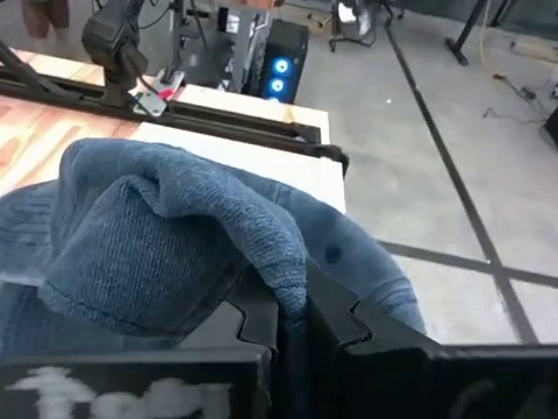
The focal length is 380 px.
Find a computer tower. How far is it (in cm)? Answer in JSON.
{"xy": [286, 45], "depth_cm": 214.4}
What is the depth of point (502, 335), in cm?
155.1
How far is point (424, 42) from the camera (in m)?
4.339
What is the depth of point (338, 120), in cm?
270.0
